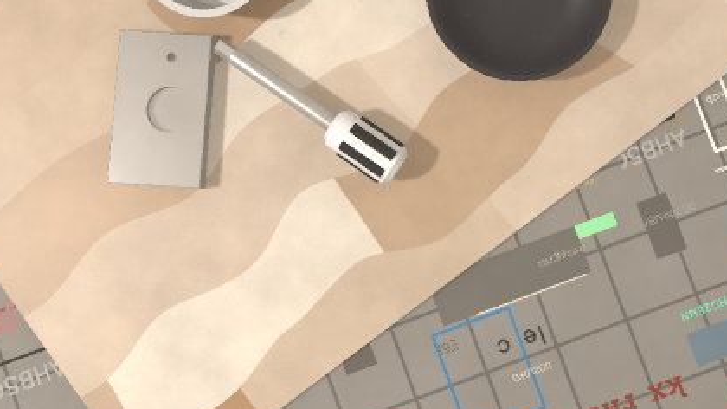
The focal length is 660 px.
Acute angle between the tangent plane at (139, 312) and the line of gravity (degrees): 90
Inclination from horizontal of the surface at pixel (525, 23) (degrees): 0
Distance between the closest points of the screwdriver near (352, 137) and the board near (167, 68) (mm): 3
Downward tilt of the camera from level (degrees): 85
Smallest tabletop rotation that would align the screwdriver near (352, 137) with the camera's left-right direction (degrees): 35
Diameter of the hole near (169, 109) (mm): 24
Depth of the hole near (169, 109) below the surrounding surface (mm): 3
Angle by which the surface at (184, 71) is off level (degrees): 0
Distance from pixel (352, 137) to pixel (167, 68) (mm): 105
